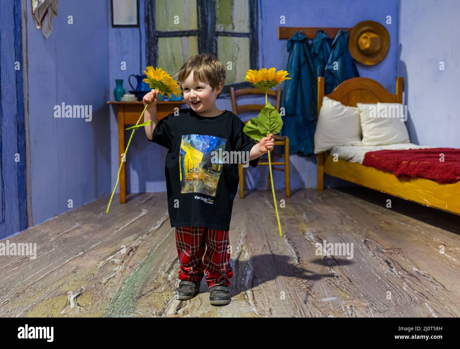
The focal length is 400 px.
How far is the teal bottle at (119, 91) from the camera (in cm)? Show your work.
Opposite edges: (119, 79), (119, 101)
True span ≈ 17.7 cm
Apparent span = 101 - 79 = 22 px
Distance = focal length * true span / apparent span = 400 * 17.7 / 22 = 321.8 cm
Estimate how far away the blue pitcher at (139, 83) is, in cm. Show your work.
Opposite edges: (129, 75), (150, 90)
True span ≈ 20.3 cm
Apparent span = sqrt((150 - 129)^2 + (90 - 75)^2) = 26 px
Distance = focal length * true span / apparent span = 400 * 20.3 / 26 = 312.3 cm
